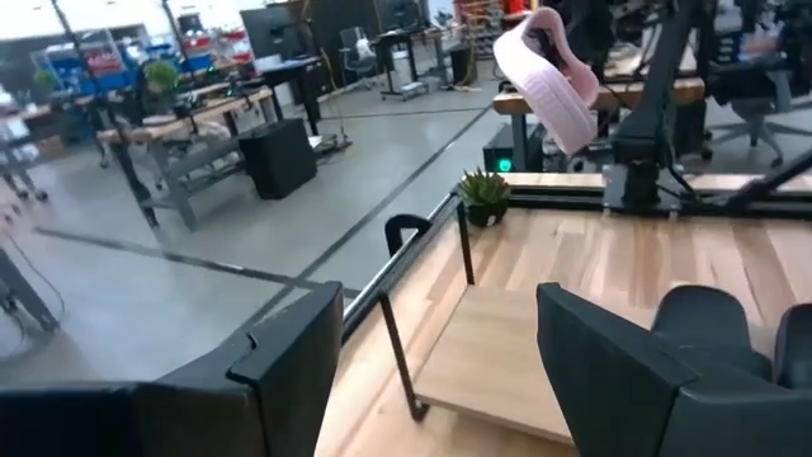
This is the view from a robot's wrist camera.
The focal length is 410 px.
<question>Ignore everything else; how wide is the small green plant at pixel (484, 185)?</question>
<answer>6.3 cm.</answer>
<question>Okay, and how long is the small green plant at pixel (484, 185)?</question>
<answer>9.2 cm.</answer>
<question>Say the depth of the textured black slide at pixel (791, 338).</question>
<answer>38.0 cm.</answer>
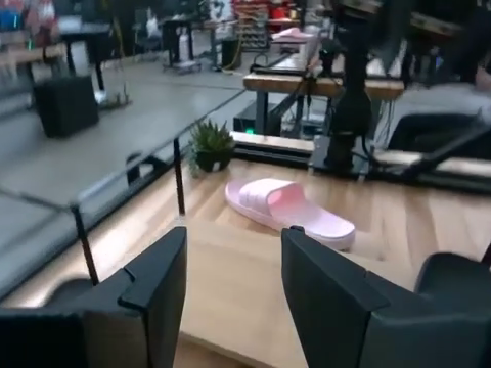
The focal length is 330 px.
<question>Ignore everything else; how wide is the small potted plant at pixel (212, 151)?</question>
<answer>9.4 cm.</answer>
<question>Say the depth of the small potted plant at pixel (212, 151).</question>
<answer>75.2 cm.</answer>
